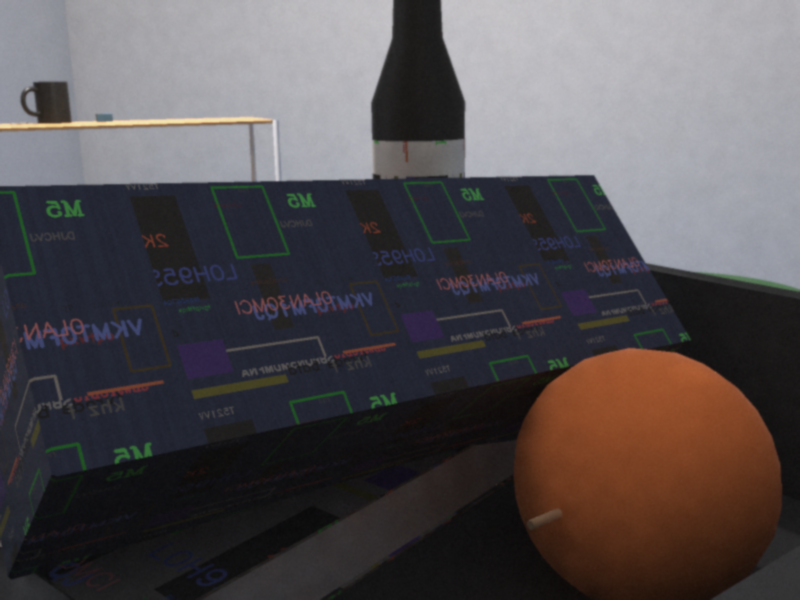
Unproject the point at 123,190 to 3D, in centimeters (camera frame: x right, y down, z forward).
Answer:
(-6.7, -2.7, 20.2)

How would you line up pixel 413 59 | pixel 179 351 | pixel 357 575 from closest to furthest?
pixel 179 351 → pixel 357 575 → pixel 413 59

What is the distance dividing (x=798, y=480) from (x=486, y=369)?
5.55 inches

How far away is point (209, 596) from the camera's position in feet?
0.679

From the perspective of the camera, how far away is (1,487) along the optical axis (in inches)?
8.04

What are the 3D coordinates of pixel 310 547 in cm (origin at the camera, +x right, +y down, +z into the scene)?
(-2.5, 6.9, 23.3)

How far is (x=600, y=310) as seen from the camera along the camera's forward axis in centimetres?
26.3

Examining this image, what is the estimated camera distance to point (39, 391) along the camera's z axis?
0.545 feet

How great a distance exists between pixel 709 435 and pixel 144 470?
0.132 m

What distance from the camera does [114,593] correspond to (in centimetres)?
20.5

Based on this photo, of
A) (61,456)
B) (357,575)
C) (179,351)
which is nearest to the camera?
(61,456)

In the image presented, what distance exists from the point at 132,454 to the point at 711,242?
10.915 feet

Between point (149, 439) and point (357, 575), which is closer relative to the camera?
point (149, 439)

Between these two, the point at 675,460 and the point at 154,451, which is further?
the point at 675,460

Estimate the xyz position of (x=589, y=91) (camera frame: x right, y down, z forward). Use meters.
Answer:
(0.746, -0.821, 3.279)

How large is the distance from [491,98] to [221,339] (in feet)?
11.075

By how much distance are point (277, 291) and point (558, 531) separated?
0.095 metres

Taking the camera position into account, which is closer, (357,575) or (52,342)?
(52,342)

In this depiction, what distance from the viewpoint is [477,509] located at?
0.291m

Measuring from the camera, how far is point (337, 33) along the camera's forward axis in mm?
3628

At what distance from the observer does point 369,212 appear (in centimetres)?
23.8

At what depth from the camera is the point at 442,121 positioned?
50.8 centimetres

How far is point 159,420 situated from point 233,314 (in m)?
0.033
